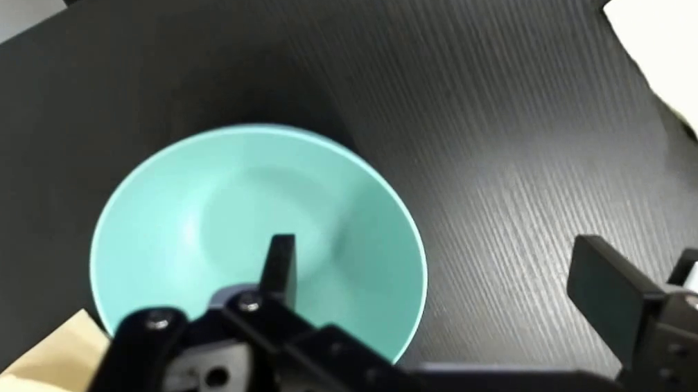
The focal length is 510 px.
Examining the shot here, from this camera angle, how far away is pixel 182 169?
0.26 meters

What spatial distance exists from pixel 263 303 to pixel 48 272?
0.931ft

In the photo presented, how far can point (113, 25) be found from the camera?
0.28m

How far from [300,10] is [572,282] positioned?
20.1 cm

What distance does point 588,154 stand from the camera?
314mm

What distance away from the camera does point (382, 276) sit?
0.968 ft

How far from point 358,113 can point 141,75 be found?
12.7cm

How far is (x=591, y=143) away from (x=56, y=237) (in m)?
0.34

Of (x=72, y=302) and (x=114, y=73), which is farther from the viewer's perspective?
(x=72, y=302)

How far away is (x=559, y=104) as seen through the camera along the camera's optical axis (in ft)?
0.99

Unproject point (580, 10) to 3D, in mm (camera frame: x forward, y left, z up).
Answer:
(285, -128, 103)

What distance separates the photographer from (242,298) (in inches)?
4.51

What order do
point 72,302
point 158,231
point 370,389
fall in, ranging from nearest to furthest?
1. point 370,389
2. point 158,231
3. point 72,302

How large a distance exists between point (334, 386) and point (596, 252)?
9.7 cm

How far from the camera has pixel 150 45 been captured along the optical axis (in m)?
0.28

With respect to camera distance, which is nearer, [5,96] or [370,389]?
[370,389]

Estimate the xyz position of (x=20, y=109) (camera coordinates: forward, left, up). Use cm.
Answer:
(29.3, 19.2, 5.1)

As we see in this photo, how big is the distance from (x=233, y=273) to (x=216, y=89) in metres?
0.12

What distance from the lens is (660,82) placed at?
299 mm

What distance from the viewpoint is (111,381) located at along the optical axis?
0.290 feet

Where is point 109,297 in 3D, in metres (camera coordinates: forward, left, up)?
(0.260, 0.124, -0.053)

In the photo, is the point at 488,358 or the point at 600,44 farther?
the point at 488,358

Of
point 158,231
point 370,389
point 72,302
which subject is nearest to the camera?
point 370,389
